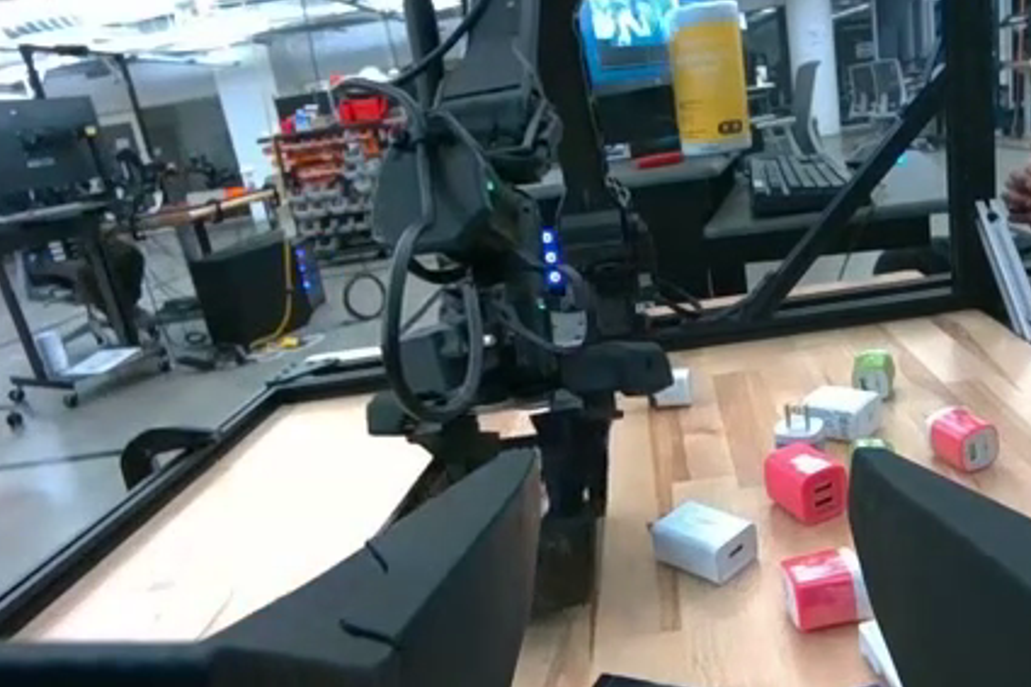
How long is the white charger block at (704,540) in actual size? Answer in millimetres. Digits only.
58
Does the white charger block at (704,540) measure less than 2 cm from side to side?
Nope
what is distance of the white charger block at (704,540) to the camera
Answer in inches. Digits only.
16.5
